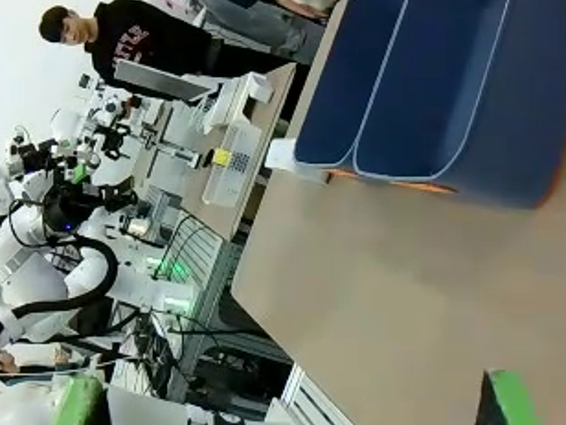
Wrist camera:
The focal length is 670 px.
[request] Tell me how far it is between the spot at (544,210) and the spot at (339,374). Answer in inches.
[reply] Approximately 12.1 inches.
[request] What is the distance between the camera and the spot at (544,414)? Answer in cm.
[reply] Approximately 40.7 centimeters.
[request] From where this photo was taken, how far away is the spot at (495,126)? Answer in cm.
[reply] Approximately 45.6 centimeters.
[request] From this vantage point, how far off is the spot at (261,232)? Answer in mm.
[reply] Approximately 1144 millimeters.
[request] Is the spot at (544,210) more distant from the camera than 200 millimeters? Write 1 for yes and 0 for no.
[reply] 1
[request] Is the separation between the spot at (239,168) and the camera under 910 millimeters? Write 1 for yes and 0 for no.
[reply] 0
